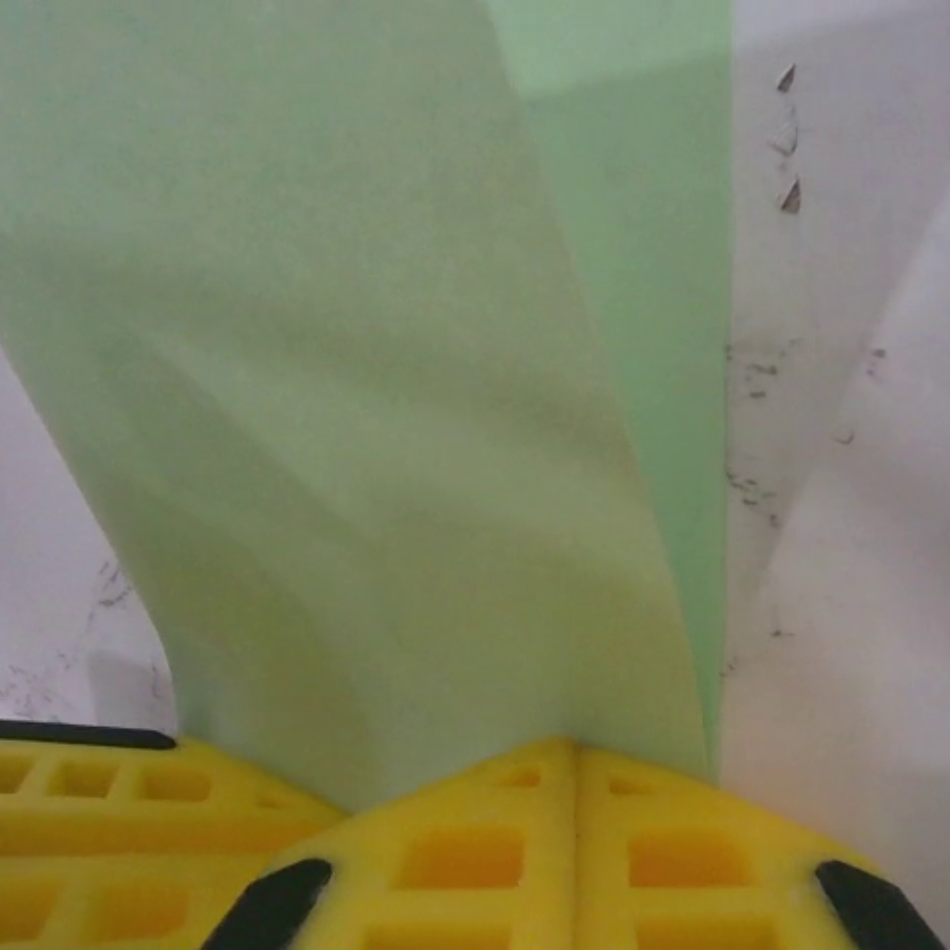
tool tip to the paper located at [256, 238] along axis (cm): 2
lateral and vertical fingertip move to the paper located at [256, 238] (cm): left by 4, then up by 6
